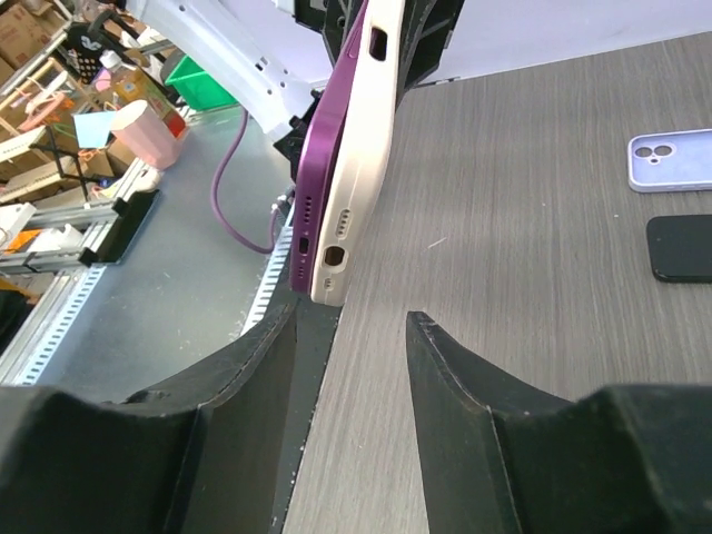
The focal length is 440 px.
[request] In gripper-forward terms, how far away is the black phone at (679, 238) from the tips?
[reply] 19.5 centimeters from the fingertips.
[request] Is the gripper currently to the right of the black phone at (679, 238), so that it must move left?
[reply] No
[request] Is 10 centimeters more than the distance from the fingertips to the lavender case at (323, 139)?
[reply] Yes
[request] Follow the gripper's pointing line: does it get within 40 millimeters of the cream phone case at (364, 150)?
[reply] No
